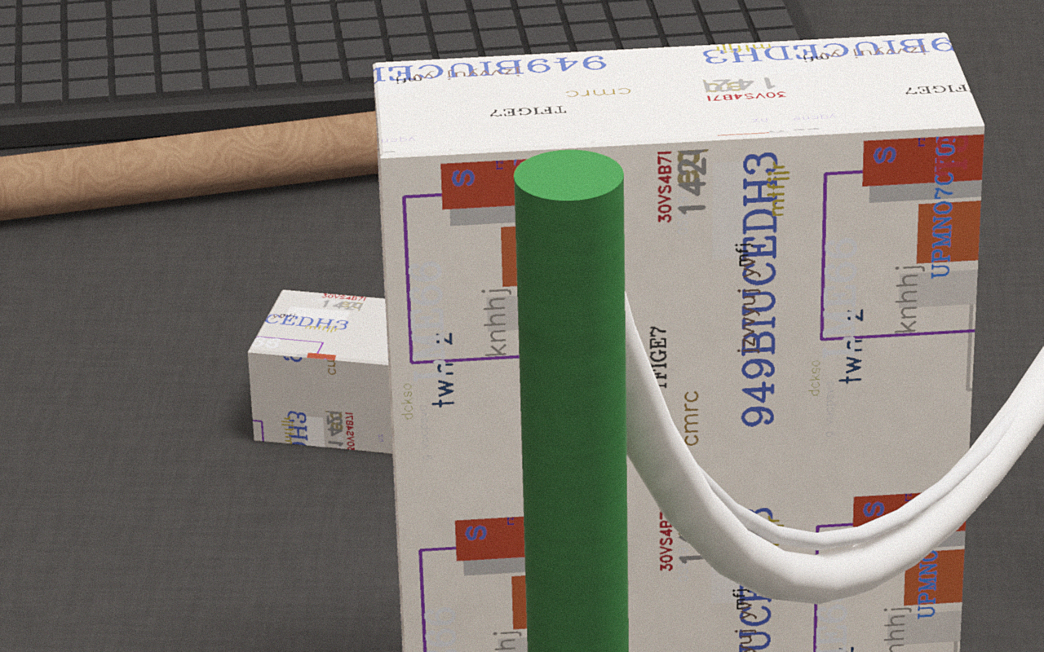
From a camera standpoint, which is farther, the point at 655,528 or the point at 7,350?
the point at 7,350

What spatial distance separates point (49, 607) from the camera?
3.714 feet

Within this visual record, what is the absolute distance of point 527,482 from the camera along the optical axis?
1.989 feet

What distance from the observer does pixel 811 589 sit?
28.01 inches

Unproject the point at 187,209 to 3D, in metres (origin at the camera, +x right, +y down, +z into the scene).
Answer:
(-0.131, -0.046, 1.367)

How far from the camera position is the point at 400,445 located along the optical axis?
0.968m

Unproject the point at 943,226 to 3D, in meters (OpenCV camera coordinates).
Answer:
(0.114, -0.027, 0.946)

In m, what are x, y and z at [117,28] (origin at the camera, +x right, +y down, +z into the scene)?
(-0.170, -0.125, 1.472)

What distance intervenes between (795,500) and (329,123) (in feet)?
1.425

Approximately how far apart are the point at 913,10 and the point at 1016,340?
0.283 m

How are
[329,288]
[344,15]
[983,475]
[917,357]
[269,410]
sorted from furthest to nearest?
[344,15] > [329,288] > [269,410] > [917,357] > [983,475]

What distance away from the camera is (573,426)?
0.594 metres

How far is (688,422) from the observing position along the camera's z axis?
3.186ft

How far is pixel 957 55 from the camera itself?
4.821ft

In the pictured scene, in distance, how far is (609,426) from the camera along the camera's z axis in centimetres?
59.7

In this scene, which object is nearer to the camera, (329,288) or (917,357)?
(917,357)

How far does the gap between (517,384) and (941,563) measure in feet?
0.452

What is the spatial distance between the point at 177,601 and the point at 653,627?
0.197 metres

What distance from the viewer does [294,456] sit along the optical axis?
1.208m

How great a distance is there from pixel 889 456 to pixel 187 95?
517 mm

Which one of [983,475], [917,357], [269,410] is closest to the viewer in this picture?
[983,475]

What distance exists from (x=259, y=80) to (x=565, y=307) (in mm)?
857
